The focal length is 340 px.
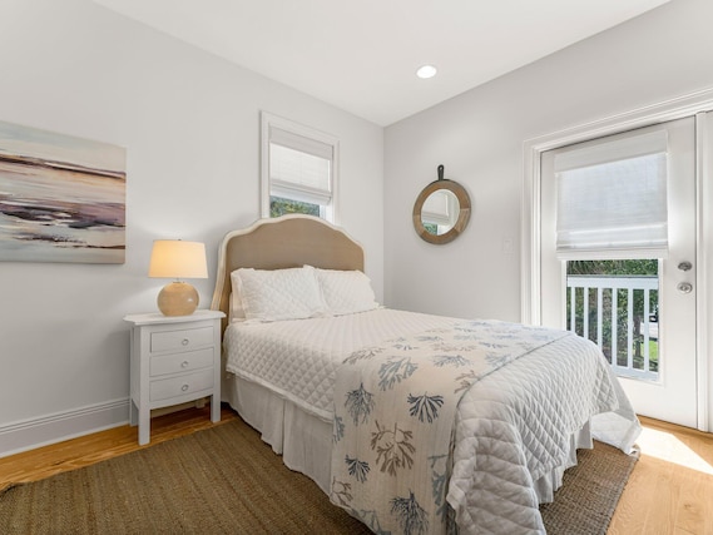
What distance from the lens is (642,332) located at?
2.25 m

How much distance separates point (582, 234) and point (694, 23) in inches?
51.8

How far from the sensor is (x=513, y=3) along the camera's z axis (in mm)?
2072

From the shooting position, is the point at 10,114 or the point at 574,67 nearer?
the point at 10,114

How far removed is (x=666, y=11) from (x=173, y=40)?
10.4ft

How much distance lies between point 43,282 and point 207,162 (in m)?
1.24

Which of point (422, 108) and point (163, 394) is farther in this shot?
point (422, 108)

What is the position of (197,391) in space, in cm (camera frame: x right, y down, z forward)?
(-96, 75, 203)

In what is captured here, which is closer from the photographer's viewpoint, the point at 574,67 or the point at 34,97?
the point at 34,97

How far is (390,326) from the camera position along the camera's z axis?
6.75ft

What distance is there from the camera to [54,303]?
6.21 feet

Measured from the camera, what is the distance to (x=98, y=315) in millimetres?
2034

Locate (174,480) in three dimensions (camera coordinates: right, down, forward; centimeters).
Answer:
(-83, 97, 153)

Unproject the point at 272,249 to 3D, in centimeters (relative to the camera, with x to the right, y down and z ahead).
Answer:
(-67, -14, 270)

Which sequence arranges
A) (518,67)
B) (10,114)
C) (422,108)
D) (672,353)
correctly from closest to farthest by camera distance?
(10,114), (672,353), (518,67), (422,108)

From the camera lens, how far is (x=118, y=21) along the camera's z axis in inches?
83.3

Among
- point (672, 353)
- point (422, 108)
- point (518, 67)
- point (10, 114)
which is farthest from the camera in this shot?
point (422, 108)

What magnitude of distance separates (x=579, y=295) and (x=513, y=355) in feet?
5.15

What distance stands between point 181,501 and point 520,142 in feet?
10.2

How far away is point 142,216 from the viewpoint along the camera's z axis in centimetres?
219

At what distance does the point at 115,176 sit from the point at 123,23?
99cm

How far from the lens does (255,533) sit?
1240 mm

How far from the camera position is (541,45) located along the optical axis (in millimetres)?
2463
